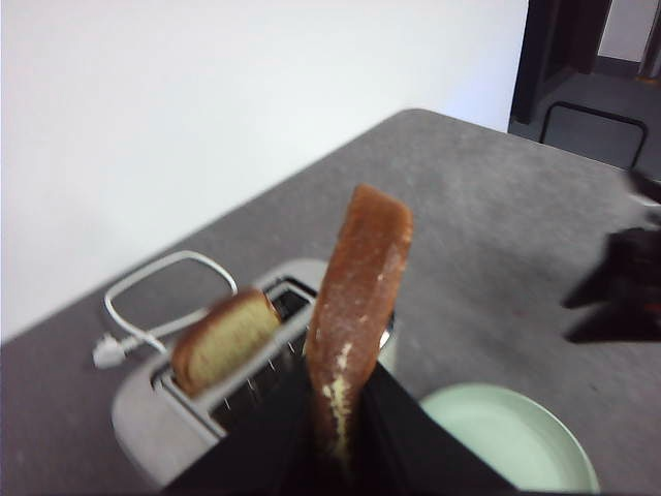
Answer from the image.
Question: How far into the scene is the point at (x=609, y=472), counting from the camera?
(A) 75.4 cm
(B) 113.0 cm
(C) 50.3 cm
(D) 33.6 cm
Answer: C

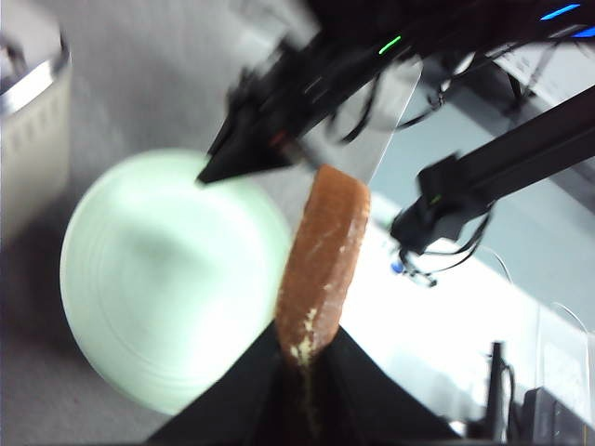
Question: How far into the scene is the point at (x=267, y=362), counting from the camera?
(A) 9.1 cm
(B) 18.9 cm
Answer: A

